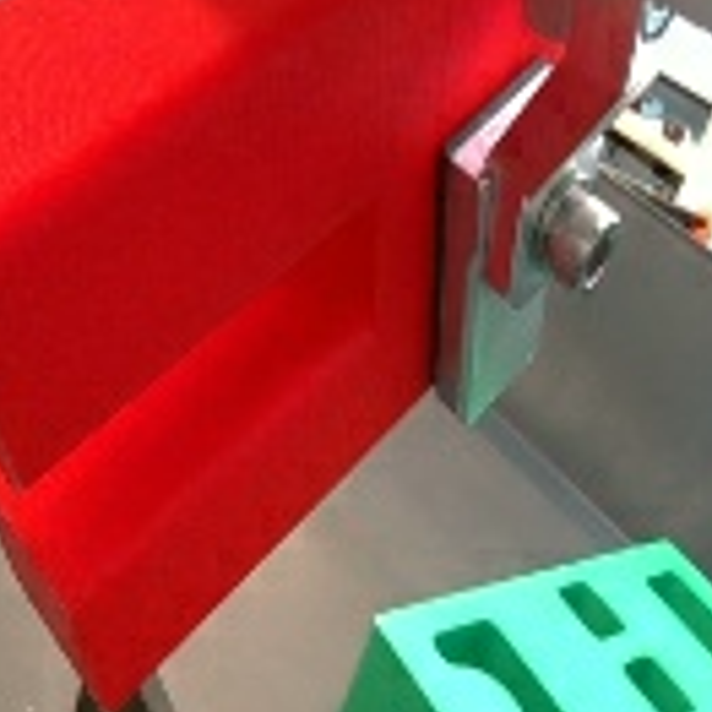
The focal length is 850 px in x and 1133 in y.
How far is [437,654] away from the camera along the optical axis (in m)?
0.303

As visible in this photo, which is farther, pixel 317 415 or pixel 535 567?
pixel 535 567

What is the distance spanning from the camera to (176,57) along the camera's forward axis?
3.51 inches

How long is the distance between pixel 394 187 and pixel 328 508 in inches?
13.31

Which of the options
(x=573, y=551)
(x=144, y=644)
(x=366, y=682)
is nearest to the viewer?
(x=144, y=644)

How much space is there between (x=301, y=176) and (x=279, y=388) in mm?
25

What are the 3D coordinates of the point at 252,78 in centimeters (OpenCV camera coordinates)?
(-1.1, -2.2, 9.2)

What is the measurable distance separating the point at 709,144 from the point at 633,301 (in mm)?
132

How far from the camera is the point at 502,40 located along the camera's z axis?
11.9 cm

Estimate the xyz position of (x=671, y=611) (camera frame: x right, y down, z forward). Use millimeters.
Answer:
(167, 101, 436)

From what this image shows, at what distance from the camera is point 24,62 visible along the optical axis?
0.088 metres

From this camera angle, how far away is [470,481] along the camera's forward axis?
533mm

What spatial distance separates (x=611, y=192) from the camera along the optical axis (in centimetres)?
60.2

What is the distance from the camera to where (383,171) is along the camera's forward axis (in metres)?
0.112

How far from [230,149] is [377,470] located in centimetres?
40.8

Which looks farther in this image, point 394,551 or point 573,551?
point 573,551

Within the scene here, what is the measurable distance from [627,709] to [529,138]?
0.262 m

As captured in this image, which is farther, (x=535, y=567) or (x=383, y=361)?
(x=535, y=567)

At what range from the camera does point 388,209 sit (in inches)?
4.57

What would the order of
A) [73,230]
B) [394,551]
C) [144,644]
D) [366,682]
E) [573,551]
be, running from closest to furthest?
[73,230] → [144,644] → [366,682] → [394,551] → [573,551]

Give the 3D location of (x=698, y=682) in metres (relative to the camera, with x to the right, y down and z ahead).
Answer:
(0.153, 0.109, 0.365)

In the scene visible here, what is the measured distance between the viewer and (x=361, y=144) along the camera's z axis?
10.7 cm
